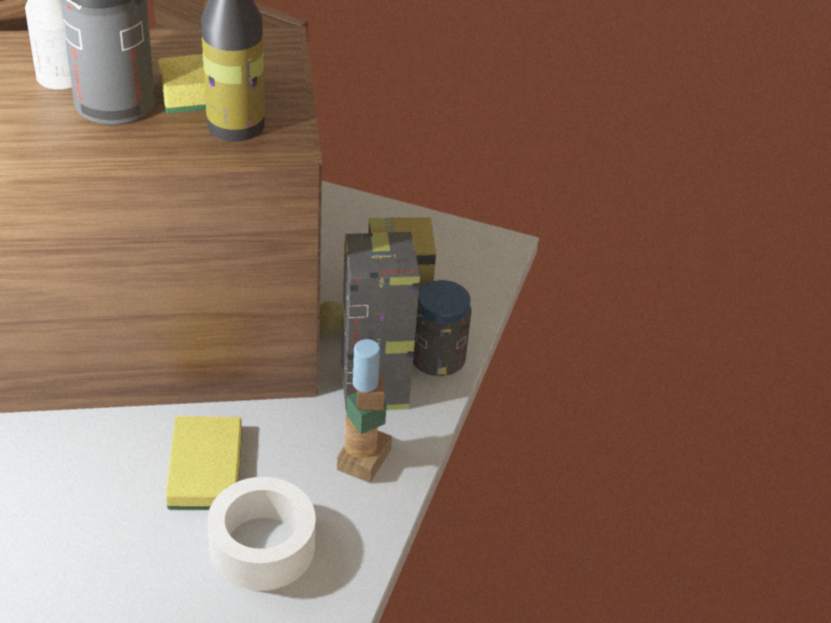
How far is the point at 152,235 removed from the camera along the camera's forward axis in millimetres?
1380

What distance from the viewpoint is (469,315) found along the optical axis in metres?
1.57

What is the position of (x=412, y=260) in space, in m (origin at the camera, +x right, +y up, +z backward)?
(-0.003, 0.054, -1.445)

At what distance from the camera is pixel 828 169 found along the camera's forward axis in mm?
3242

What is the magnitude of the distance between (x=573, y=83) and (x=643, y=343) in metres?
0.94

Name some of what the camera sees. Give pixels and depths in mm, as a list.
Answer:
- sponge [202, 460]: 1467 mm

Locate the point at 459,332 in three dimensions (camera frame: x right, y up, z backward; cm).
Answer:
(5.1, -2.4, -156.5)

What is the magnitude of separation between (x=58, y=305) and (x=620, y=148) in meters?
2.06

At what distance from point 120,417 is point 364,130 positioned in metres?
1.81

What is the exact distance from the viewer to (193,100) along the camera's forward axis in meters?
1.39

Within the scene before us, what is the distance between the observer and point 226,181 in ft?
4.41

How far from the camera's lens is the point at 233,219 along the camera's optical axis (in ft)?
4.52

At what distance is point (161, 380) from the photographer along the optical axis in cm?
152.8

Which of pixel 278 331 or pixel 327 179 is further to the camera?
pixel 327 179

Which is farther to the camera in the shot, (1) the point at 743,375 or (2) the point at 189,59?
(1) the point at 743,375

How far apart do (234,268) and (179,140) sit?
0.15m

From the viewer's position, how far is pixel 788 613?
2.31 m

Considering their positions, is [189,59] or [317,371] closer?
[189,59]
